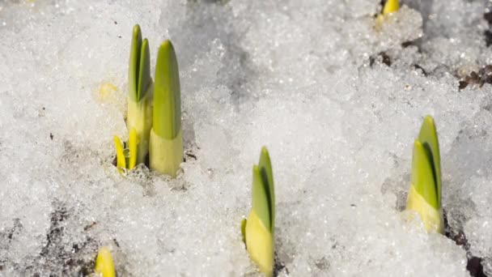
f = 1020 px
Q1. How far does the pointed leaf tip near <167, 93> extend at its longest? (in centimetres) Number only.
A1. 4.5

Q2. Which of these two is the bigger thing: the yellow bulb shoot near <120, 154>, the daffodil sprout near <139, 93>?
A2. daffodil sprout

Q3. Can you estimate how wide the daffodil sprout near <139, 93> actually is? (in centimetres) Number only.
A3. 1.1

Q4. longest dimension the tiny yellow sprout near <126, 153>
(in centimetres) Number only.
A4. 2.2

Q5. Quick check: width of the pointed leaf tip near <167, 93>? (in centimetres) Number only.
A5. 1.2

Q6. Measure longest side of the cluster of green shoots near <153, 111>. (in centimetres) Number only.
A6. 6.9

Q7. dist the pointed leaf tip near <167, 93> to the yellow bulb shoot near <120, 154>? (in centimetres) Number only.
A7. 5.4

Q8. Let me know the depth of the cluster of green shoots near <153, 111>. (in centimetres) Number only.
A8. 48.1

